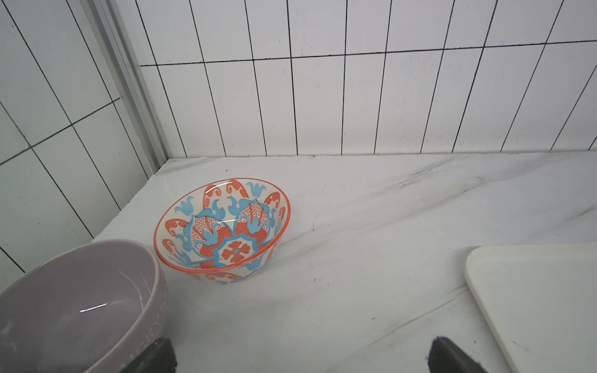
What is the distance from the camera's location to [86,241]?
35.2cm

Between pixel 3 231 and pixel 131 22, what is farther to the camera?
pixel 131 22

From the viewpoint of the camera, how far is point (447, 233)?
0.270 meters

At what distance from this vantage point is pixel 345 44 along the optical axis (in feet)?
1.221

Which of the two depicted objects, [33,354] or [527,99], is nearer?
[33,354]

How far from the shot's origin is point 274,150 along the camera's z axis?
0.460 m

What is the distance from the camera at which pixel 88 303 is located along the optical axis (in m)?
0.194

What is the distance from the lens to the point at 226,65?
15.64 inches

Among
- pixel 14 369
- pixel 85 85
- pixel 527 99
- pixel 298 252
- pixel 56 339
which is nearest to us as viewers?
pixel 14 369

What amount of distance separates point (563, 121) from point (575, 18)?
131 mm

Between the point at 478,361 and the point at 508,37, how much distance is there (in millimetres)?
373

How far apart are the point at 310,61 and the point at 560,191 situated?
0.346m

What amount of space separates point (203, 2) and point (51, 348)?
1.258ft

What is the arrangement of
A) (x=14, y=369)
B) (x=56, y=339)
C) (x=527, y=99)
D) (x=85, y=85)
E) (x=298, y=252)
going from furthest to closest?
(x=527, y=99), (x=85, y=85), (x=298, y=252), (x=56, y=339), (x=14, y=369)

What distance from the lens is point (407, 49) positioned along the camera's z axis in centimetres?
36.9

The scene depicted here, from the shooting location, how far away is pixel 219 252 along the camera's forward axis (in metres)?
0.254

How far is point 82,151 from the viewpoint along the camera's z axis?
0.354 metres

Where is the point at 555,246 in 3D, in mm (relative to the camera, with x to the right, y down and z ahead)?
(234, 51, 239)

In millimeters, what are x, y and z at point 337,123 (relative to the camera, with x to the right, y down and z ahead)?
(63, -93, 428)

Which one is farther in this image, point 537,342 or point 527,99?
point 527,99

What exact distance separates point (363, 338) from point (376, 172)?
221 millimetres

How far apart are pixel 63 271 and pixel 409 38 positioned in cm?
43.8

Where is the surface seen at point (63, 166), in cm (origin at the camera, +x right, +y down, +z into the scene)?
(-29.4, -2.3, 32.7)
